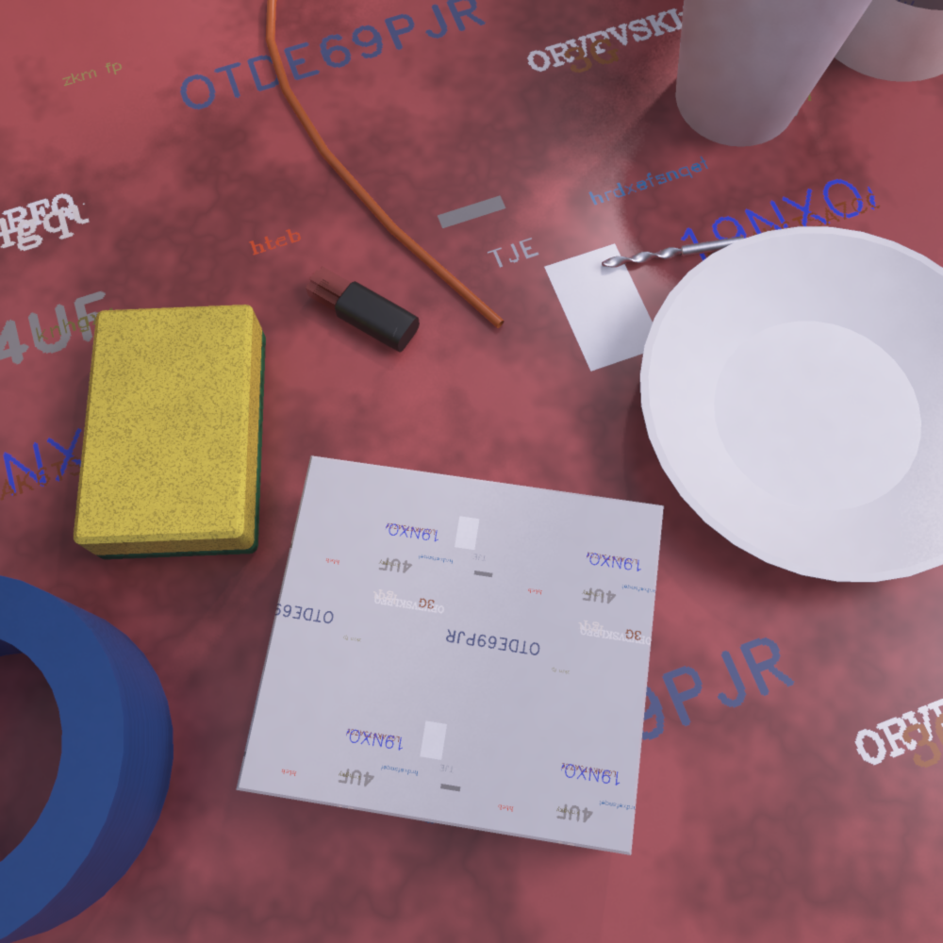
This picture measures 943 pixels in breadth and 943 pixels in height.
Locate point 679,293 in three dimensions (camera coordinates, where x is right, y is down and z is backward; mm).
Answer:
(79, -67, -360)

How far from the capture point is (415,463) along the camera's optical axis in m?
0.363

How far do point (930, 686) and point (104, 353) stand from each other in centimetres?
32.0

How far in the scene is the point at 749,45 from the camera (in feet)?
1.140

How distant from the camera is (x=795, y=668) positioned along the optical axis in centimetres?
33.6

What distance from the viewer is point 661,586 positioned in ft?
1.136

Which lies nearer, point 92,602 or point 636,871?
point 636,871

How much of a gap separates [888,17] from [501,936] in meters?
0.384

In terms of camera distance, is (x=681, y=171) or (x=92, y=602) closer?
(x=92, y=602)

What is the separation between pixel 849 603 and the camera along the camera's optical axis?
1.126ft

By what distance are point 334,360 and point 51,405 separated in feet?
0.367

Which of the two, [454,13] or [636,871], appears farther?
[454,13]

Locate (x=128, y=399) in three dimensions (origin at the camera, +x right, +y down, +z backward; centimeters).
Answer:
(-12.5, -2.6, -34.6)

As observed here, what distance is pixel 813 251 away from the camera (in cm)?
37.0

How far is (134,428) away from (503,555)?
5.62 inches

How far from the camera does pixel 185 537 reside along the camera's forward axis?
12.98 inches

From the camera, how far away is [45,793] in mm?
326
